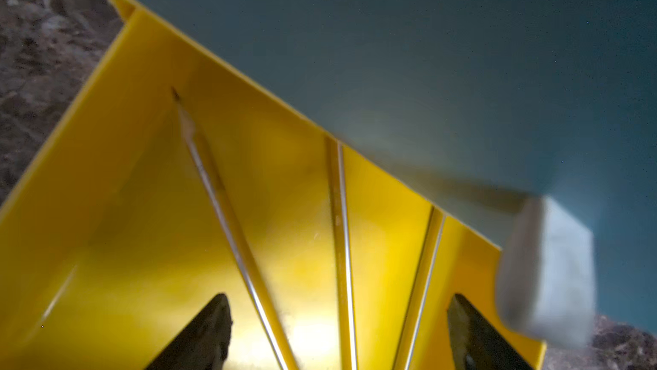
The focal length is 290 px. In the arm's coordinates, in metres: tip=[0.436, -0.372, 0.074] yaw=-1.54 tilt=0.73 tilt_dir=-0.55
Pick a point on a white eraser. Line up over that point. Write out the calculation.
White eraser: pixel (545, 278)
Spot straight below the gripper: (291, 269)
Offset right in the picture: about 0.008 m
Offset up in the picture: about 0.024 m (as if seen from straight overhead; perspective puts the point's pixel below the landing spot)
Picture right, in the arm's axes = (cos(yaw), sin(yaw)) = (cos(-1.54), sin(-1.54)) = (0.031, -1.000)
Picture up, in the arm's axes = (-sin(yaw), cos(yaw)) = (1.000, 0.031)
Move = offset right * picture right + offset up * picture up = 0.008 * (0.031, -1.000) + 0.024 * (1.000, 0.031) = (0.024, -0.007) m
Goal = tip + move = (0.436, -0.372) + (0.024, -0.007) = (0.460, -0.379) m
Length of the move = sqrt(0.024^2 + (-0.007)^2) = 0.025 m
Already lined up (within 0.02 m)? 0.025 >= 0.02, so no
